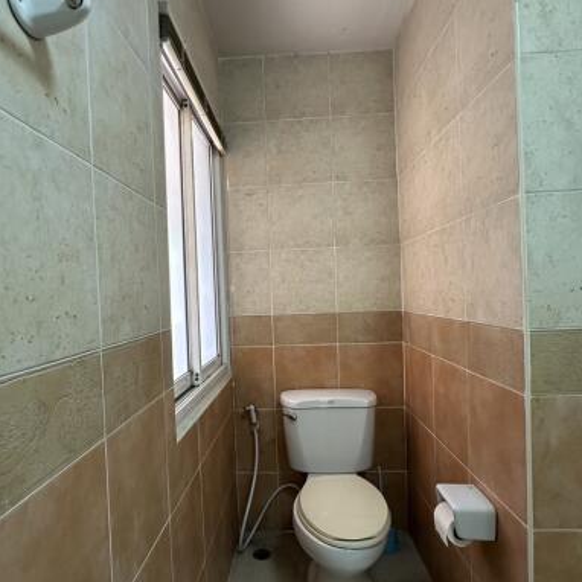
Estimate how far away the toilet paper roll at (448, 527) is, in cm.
128.0
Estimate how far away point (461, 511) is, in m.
1.245
